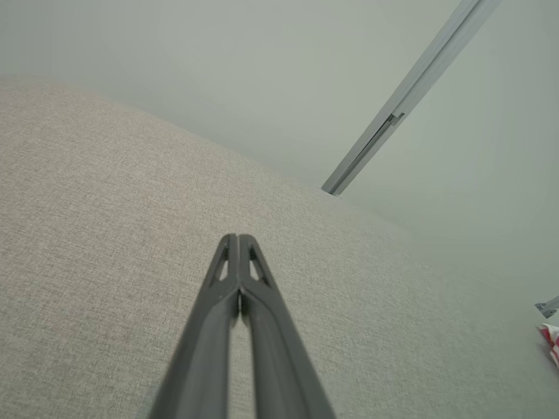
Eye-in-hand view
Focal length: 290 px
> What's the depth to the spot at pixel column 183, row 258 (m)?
0.235 m
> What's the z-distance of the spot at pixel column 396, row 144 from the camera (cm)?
79.3 cm
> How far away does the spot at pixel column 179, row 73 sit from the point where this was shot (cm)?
64.4 cm
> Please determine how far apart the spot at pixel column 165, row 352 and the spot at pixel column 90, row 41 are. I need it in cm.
71.4 cm
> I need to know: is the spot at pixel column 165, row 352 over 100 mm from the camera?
yep
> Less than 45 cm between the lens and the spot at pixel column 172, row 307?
yep
